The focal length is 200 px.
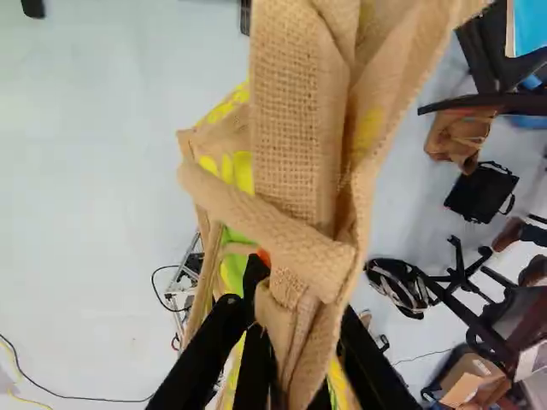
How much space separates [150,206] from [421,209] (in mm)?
1667

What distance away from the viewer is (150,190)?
3.542ft

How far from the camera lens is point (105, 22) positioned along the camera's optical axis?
31.20 inches

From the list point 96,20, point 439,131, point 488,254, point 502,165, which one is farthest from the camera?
point 488,254

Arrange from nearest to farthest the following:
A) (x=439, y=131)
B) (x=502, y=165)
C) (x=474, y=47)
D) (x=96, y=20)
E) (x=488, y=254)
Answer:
(x=474, y=47) → (x=96, y=20) → (x=439, y=131) → (x=502, y=165) → (x=488, y=254)

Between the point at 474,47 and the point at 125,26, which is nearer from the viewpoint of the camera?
the point at 474,47

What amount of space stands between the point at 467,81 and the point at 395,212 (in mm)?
803

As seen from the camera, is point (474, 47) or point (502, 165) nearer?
point (474, 47)

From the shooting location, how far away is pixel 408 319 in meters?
1.796

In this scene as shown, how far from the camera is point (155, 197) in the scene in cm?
109.7

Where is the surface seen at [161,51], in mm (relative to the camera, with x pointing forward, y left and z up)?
(859, 510, 689)

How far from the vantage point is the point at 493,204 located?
1.127 metres

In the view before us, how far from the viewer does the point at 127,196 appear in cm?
107.4

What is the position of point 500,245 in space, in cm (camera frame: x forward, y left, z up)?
(153.2, -169.1, -25.4)

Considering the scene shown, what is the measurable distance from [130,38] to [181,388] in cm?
123.9

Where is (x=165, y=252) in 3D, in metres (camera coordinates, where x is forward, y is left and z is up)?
(1.227, 0.697, -0.239)

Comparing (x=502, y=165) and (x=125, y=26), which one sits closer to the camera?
(x=125, y=26)

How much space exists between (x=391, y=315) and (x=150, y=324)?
6.203 feet

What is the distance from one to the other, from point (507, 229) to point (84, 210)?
282.4 cm

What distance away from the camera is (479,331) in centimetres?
103.6

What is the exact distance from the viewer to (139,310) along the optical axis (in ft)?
4.474

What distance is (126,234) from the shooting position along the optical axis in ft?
3.785

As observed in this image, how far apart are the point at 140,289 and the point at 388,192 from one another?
1.693 m
